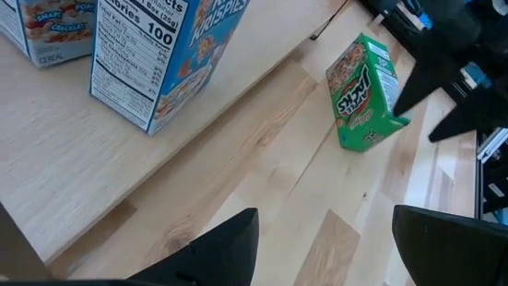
What's the horizontal offset of the green cereal box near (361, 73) from the tool tip in this view? Answer: right: 6.2 cm
How far past the fingertips, in the pointing direction, is the green cereal box? Answer: approx. 26.2 cm
on the wrist cam picture how far up or down is the green cereal box from where the fingers aim Answer: up: 4.2 cm
